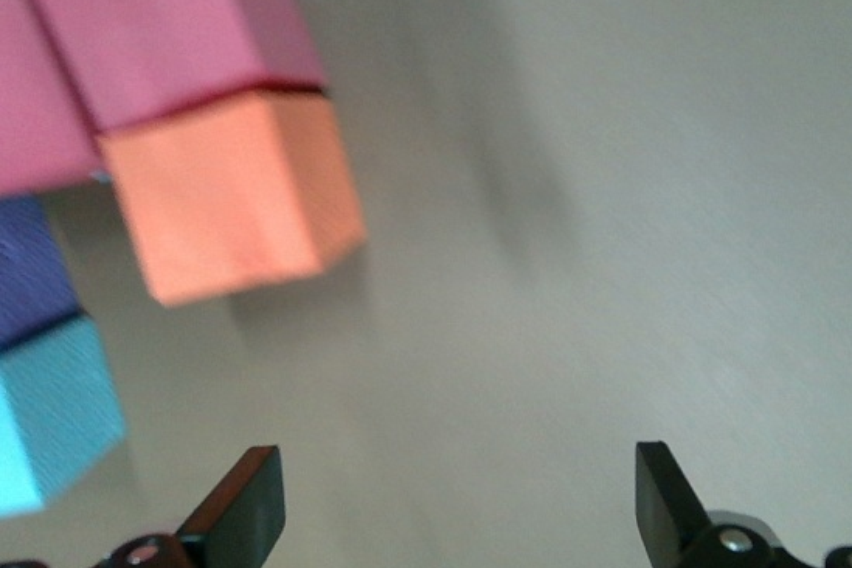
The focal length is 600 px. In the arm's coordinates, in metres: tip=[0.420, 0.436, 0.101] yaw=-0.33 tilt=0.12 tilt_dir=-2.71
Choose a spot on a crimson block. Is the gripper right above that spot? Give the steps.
Crimson block: at (166, 3)
Where the gripper would land: (492, 321)
Error right in the image ≈ -0.096 m
Error up in the image ≈ 0.127 m
Image right, in the arm's axes = (cos(yaw), sin(yaw)) = (cos(-0.33), sin(-0.33)) = (0.946, -0.324)
Image up, in the arm's axes = (-sin(yaw), cos(yaw)) = (0.324, 0.946)
Move = error right × image right + error up × image up = -0.096 × (0.946, -0.324) + 0.127 × (0.324, 0.946) = (-0.050, 0.151) m
New position = tip + move = (0.420, 0.436) + (-0.050, 0.151) = (0.370, 0.587) m
Distance to move = √((-0.050)² + 0.151²) = 0.159 m
Lined up (within 0.02 m)? 0.159 ≥ 0.02, so no
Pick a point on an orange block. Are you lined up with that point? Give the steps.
Orange block: at (236, 190)
Where the gripper would land: (492, 321)
Error right in the image ≈ -0.079 m
Error up in the image ≈ 0.067 m
Image right, in the arm's axes = (cos(yaw), sin(yaw)) = (cos(-0.33), sin(-0.33)) = (0.946, -0.324)
Image up, in the arm's axes = (-sin(yaw), cos(yaw)) = (0.324, 0.946)
Move = error right × image right + error up × image up = -0.079 × (0.946, -0.324) + 0.067 × (0.324, 0.946) = (-0.053, 0.089) m
New position = tip + move = (0.420, 0.436) + (-0.053, 0.089) = (0.367, 0.525) m
Distance to move = √((-0.053)² + 0.089²) = 0.104 m
Lined up (within 0.02 m)? 0.104 ≥ 0.02, so no
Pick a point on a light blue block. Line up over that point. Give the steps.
Light blue block: at (59, 408)
Where the gripper would land: (492, 321)
Error right in the image ≈ -0.186 m
Error up in the image ≈ -0.032 m
Image right, in the arm's axes = (cos(yaw), sin(yaw)) = (cos(-0.33), sin(-0.33)) = (0.946, -0.324)
Image up, in the arm's axes = (-sin(yaw), cos(yaw)) = (0.324, 0.946)
Move = error right × image right + error up × image up = -0.186 × (0.946, -0.324) + (-0.032) × (0.324, 0.946) = (-0.186, 0.030) m
New position = tip + move = (0.420, 0.436) + (-0.186, 0.030) = (0.234, 0.466) m
Distance to move = √((-0.186)² + 0.030²) = 0.188 m
Lined up already (within 0.02 m)? 0.188 ≥ 0.02, so no
